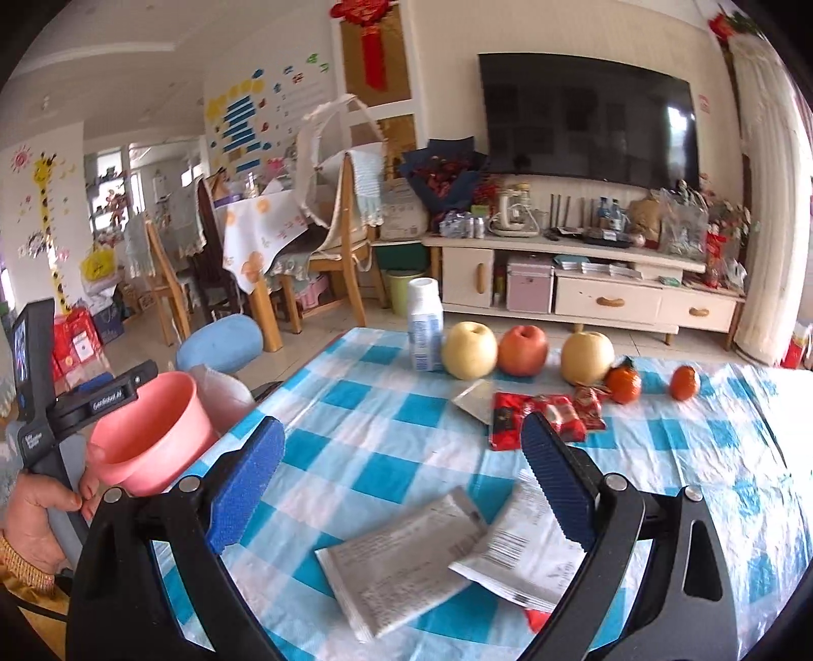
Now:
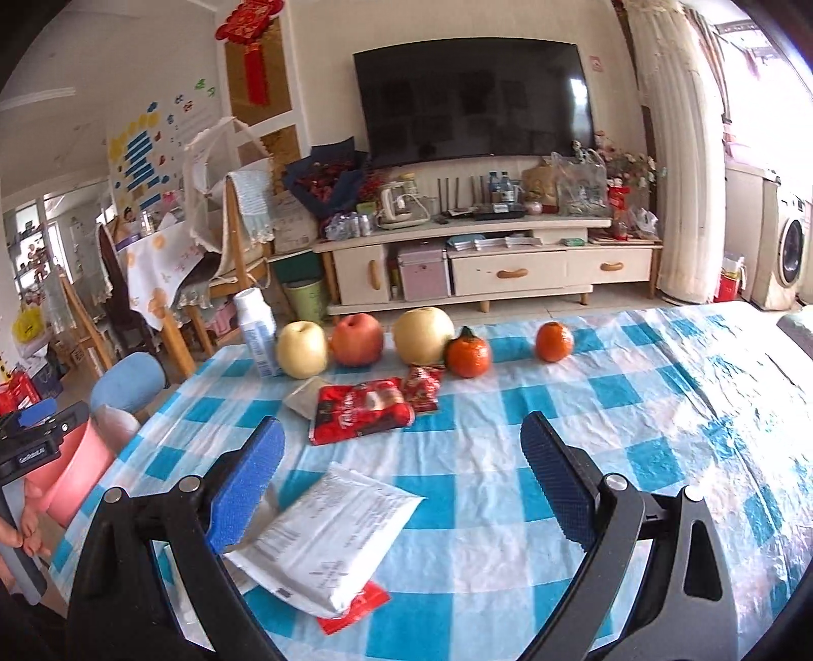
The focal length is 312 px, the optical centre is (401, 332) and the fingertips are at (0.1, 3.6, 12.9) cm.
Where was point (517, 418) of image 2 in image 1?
[662, 445]
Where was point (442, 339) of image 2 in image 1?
[607, 366]
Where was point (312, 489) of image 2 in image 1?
[517, 496]
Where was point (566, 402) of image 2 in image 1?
[693, 437]
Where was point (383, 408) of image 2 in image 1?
[563, 422]
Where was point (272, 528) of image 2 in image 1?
[497, 535]
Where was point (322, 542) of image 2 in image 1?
[551, 548]
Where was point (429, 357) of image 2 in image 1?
[593, 380]
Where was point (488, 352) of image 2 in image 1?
[640, 383]
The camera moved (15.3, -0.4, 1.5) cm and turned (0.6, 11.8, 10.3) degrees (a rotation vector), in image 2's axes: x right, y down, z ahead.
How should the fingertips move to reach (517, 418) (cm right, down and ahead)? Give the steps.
Same point in image 1: (662, 445)
Lens distortion: too large to triangulate
Depth by eye ≈ 30.3 cm
Right of the camera ≈ 12.1 cm
Down from the camera ≈ 9.0 cm
Offset = (right, down, depth) - fingertips = (12.1, 9.0, 30.3) - (0.1, 3.6, 12.9) = (12.0, 5.4, 17.4) cm
Would closing now pinch that exact spot? no
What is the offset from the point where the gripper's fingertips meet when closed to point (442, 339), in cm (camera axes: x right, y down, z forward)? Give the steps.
Same point in image 1: (607, 366)
Lens distortion: too large to triangulate
Depth by eye ≈ 38.7 cm
Right of the camera = (x - centre x) × depth / focal length = (442 - 401) × 38.7 / 312 = 5.1 cm
Down from the camera = (y - centre y) × depth / focal length = (339 - 332) × 38.7 / 312 = 0.9 cm
Offset = (right, down, depth) - fingertips = (5.1, 0.9, 38.7) - (0.1, 3.6, 12.9) = (5.0, -2.7, 25.8) cm
Would closing now pinch that exact spot? no
